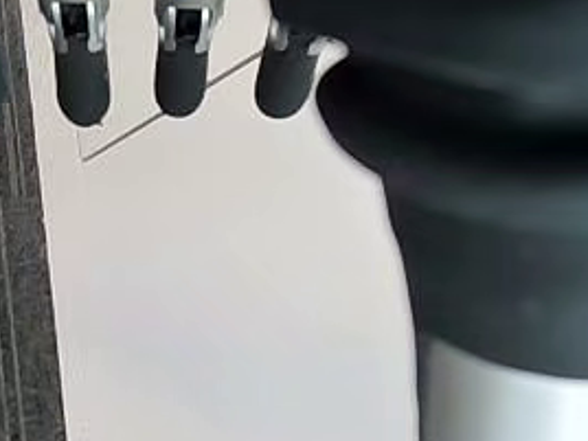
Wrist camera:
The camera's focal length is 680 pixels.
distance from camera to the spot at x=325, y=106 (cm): 6.4
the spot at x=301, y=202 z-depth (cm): 42.5
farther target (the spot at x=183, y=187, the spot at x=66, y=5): spot at x=183, y=187
